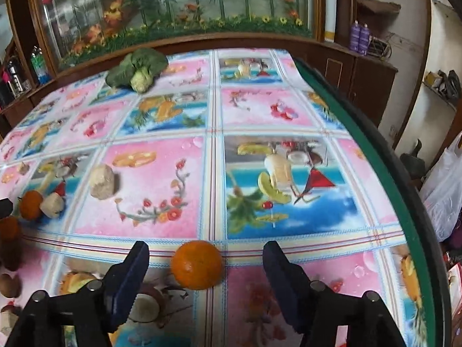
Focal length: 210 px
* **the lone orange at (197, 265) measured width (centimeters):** 3.2
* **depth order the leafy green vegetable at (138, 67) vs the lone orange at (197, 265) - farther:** leafy green vegetable
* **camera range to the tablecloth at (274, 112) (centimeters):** 25.7
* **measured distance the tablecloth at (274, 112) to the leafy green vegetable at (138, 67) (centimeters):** 27.2
